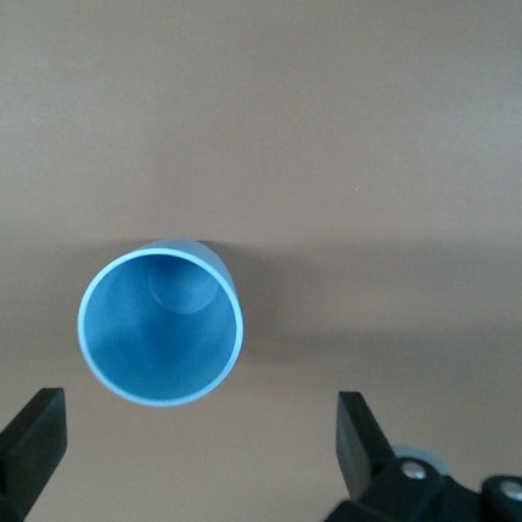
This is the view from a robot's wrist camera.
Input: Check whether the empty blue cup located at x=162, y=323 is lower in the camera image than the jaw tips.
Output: No.
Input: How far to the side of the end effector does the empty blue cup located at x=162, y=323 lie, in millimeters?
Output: Approximately 37 mm to the left.
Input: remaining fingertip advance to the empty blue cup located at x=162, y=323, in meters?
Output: 0.150 m forward.
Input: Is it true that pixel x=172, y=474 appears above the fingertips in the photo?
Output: No.
